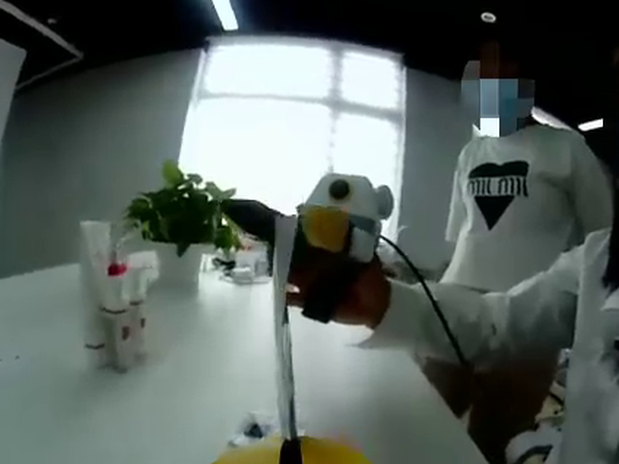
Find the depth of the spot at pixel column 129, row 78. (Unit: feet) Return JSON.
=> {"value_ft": 7.3}
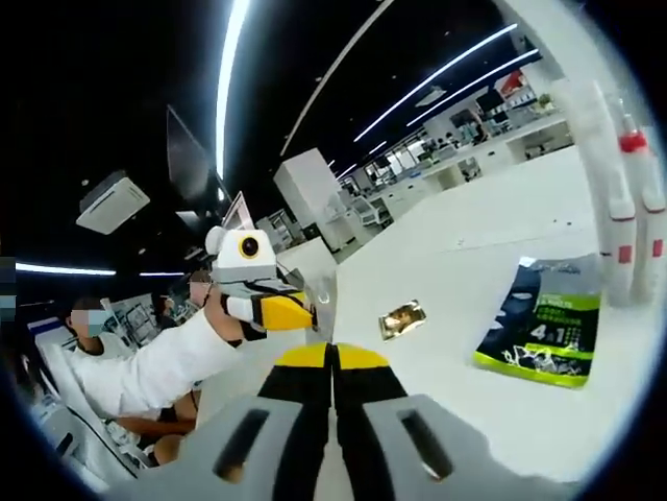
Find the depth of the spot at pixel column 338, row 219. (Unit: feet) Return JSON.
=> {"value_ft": 13.9}
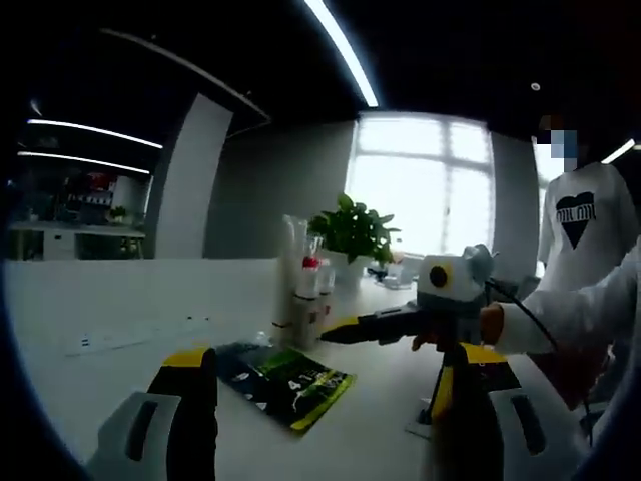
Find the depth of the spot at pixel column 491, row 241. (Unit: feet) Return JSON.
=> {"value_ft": 6.0}
